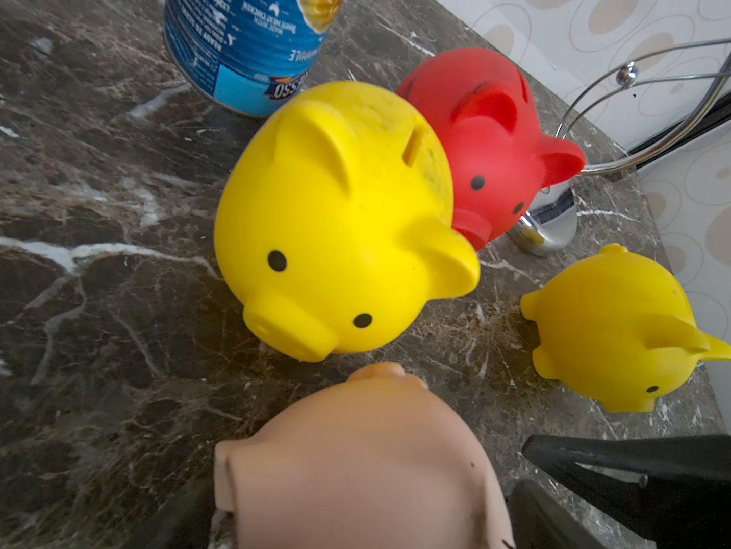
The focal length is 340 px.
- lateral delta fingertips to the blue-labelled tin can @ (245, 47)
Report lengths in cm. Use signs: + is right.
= -5.8
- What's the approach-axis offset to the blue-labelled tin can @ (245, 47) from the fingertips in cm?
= 15.1
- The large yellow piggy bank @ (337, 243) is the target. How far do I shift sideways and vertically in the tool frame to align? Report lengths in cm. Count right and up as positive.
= [-0.7, 5.4]
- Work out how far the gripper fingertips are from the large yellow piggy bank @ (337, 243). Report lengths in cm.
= 7.2
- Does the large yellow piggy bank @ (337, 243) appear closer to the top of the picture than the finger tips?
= yes
